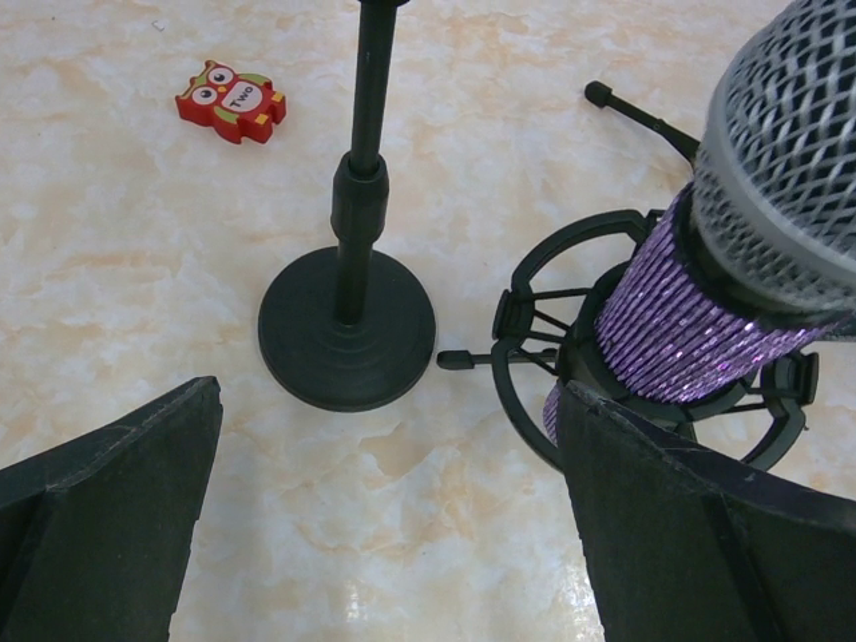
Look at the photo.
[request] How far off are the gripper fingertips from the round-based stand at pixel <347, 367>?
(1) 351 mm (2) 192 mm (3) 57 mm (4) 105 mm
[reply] 2
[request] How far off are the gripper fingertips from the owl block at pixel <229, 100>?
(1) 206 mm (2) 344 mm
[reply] 2
